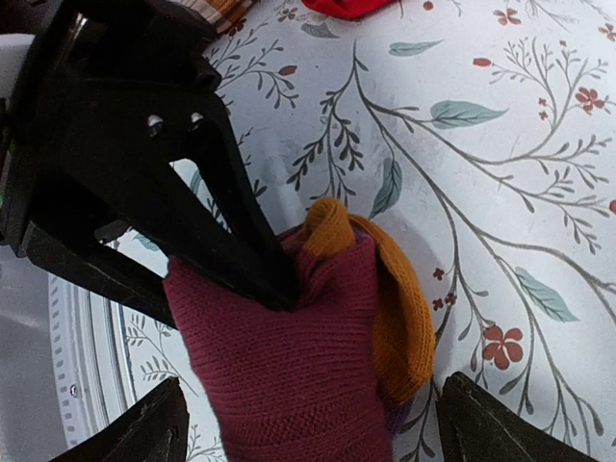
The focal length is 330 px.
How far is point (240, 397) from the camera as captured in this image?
0.070 metres

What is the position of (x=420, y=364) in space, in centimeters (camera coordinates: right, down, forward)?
(3.3, 4.1, 9.0)

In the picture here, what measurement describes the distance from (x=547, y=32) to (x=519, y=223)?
96mm

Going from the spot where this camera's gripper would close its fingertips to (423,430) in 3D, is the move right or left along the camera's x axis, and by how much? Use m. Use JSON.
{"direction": "right", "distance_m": 0.038}

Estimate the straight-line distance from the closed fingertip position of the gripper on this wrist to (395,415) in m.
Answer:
0.028

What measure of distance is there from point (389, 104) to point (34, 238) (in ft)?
0.462

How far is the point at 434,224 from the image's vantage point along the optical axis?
0.111m

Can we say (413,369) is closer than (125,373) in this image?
Yes

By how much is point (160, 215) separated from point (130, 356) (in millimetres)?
141

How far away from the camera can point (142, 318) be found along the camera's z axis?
0.167 meters

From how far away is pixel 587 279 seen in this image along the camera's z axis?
3.21 inches

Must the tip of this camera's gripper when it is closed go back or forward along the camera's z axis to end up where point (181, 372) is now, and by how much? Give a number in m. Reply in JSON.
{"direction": "forward", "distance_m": 0.051}

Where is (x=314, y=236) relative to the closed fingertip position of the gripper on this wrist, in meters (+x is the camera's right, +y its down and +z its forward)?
(0.000, -0.050, 0.002)

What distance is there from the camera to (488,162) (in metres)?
0.107

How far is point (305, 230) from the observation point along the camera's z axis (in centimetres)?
10.7

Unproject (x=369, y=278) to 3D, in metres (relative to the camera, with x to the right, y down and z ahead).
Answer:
(0.018, 0.015, 0.096)

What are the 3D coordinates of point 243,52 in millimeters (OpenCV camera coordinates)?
(-43, -113, 188)

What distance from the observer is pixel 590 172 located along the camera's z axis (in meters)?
0.088

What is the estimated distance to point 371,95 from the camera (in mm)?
137

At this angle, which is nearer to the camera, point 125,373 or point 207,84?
point 207,84

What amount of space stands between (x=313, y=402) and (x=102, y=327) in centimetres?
18.3

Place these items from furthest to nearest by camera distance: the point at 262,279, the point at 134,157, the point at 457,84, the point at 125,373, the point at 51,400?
the point at 51,400 → the point at 125,373 → the point at 457,84 → the point at 262,279 → the point at 134,157

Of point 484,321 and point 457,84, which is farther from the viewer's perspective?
point 457,84

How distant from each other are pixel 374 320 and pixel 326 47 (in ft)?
0.452

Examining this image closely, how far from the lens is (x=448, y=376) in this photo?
92 millimetres

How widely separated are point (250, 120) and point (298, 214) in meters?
0.064

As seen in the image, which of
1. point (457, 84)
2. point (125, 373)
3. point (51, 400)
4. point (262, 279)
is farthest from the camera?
point (51, 400)
